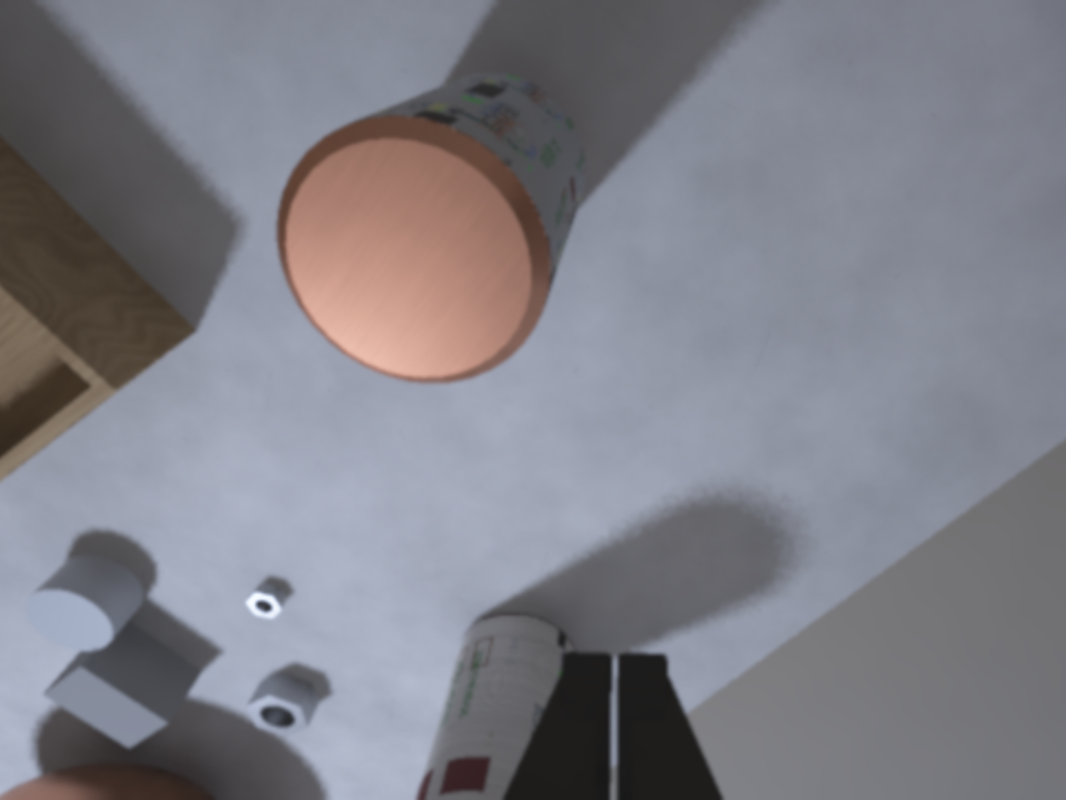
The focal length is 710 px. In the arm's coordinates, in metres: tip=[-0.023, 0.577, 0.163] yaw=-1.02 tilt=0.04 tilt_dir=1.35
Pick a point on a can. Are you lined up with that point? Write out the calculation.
Can: pixel (434, 227)
Going straight down, the gripper lands at: (631, 292)
Offset right in the image ≈ -0.044 m
Offset up in the image ≈ 0.061 m
Image right, in the arm's axes = (cos(yaw), sin(yaw)) = (cos(-1.02), sin(-1.02)) = (0.523, -0.852)
Image up, in the arm's axes = (-sin(yaw), cos(yaw)) = (0.852, 0.523)
Move = offset right * image right + offset up * image up = -0.044 * (0.523, -0.852) + 0.061 * (0.852, 0.523) = (0.029, 0.069) m
Goal = tip + move = (-0.023, 0.577) + (0.029, 0.069) = (0.006, 0.646) m
Distance to move = sqrt(0.029^2 + 0.069^2) = 0.075 m
Lined up (within 0.02 m)? 0.075 >= 0.02, so no
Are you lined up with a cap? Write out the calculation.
Cap: pixel (85, 603)
Going straight down, the gripper lands at: (631, 292)
Offset right in the image ≈ -0.276 m
Offset up in the image ≈ -0.163 m
Image right, in the arm's axes = (cos(yaw), sin(yaw)) = (cos(-1.02), sin(-1.02)) = (0.523, -0.852)
Image up, in the arm's axes = (-sin(yaw), cos(yaw)) = (0.852, 0.523)
Move = offset right * image right + offset up * image up = -0.276 * (0.523, -0.852) + (-0.163) * (0.852, 0.523) = (-0.283, 0.150) m
Goal = tip + move = (-0.023, 0.577) + (-0.283, 0.150) = (-0.306, 0.727) m
Distance to move = sqrt((-0.283)^2 + 0.150^2) = 0.320 m
Lined up (within 0.02 m)? 0.320 >= 0.02, so no
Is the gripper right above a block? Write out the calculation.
Block: pixel (125, 685)
Going straight down, the gripper lands at: (631, 292)
Offset right in the image ≈ -0.272 m
Offset up in the image ≈ -0.220 m
Image right, in the arm's axes = (cos(yaw), sin(yaw)) = (cos(-1.02), sin(-1.02)) = (0.523, -0.852)
Image up, in the arm's axes = (-sin(yaw), cos(yaw)) = (0.852, 0.523)
Move = offset right * image right + offset up * image up = -0.272 * (0.523, -0.852) + (-0.220) * (0.852, 0.523) = (-0.330, 0.117) m
Goal = tip + move = (-0.023, 0.577) + (-0.330, 0.117) = (-0.353, 0.694) m
Distance to move = sqrt((-0.330)^2 + 0.117^2) = 0.350 m
Lined up (within 0.02 m)? 0.350 >= 0.02, so no
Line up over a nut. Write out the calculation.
Nut: pixel (267, 601)
Going straight down, the gripper lands at: (631, 292)
Offset right in the image ≈ -0.199 m
Offset up in the image ≈ -0.184 m
Image right, in the arm's axes = (cos(yaw), sin(yaw)) = (cos(-1.02), sin(-1.02)) = (0.523, -0.852)
Image up, in the arm's axes = (-sin(yaw), cos(yaw)) = (0.852, 0.523)
Move = offset right * image right + offset up * image up = -0.199 * (0.523, -0.852) + (-0.184) * (0.852, 0.523) = (-0.261, 0.073) m
Goal = tip + move = (-0.023, 0.577) + (-0.261, 0.073) = (-0.284, 0.650) m
Distance to move = sqrt((-0.261)^2 + 0.073^2) = 0.271 m
Lined up already (within 0.02 m)? 0.271 >= 0.02, so no
